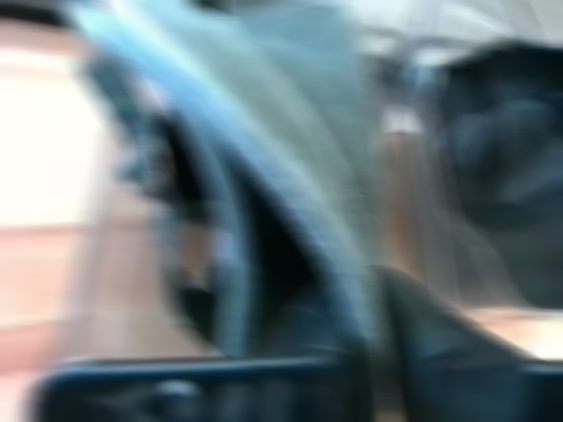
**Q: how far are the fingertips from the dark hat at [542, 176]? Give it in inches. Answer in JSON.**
{"estimate_in": 9.2}

